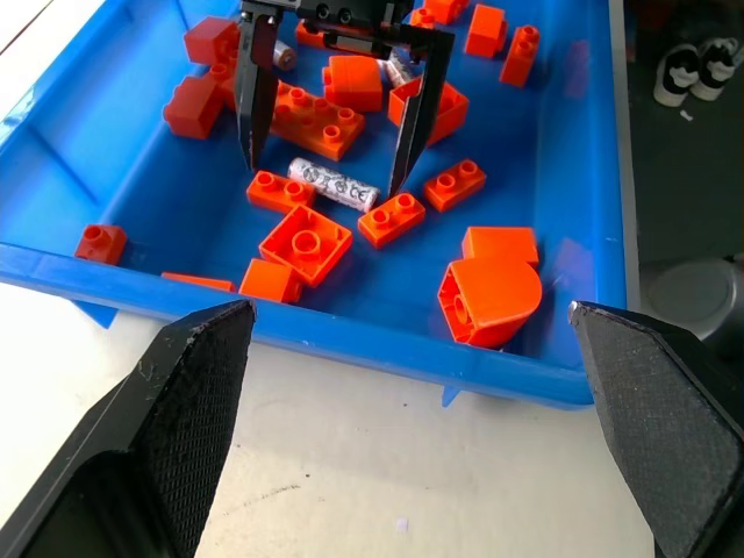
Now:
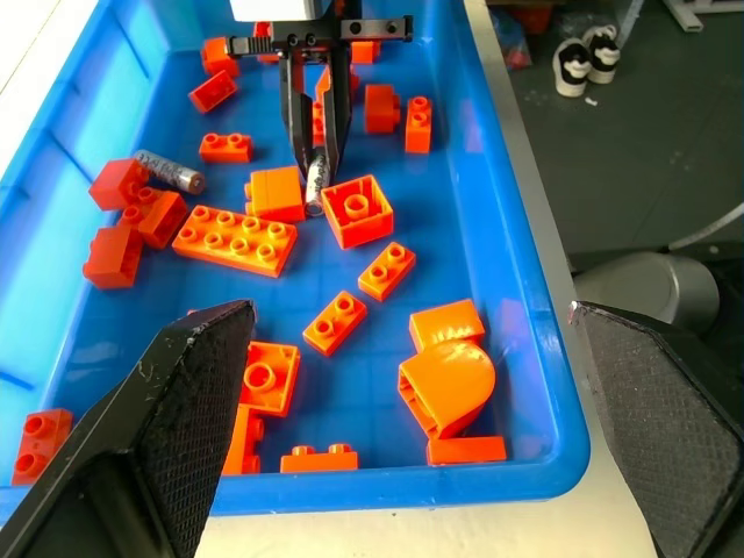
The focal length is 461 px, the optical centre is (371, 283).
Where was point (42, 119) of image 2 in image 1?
out of view
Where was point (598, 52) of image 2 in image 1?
[710, 65]
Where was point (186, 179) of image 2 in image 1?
[278, 52]
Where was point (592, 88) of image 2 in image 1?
[691, 102]
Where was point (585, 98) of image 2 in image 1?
[680, 110]
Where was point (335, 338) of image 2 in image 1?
[388, 231]
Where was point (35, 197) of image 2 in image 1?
[137, 22]
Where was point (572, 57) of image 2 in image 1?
[680, 64]
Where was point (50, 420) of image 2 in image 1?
[107, 234]
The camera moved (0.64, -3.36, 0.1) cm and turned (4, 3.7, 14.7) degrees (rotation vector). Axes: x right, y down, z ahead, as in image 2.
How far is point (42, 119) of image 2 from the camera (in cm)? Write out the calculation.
Match in image 1: out of view, so can't triangulate
Estimated depth: about 21.7 cm
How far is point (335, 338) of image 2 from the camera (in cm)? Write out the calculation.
Match in image 1: (388, 231)
Lens distortion: small
Corrected for the turn = (388, 231) rotated by (-4, -3.7, -14.7) degrees = (349, 264)
Parallax in y = 264 - 338 = -74 px
Pixels from centre = 264 - 283 = -19 px
Depth = (focal length * move down - pixels from centre * move ahead) / parallax = (461 * (-3.36) - (-19) * 0.1) / (-74) = (-1548.96 - (-1.9)) / (-74) = -1547.06 / (-74) = 20.9 cm
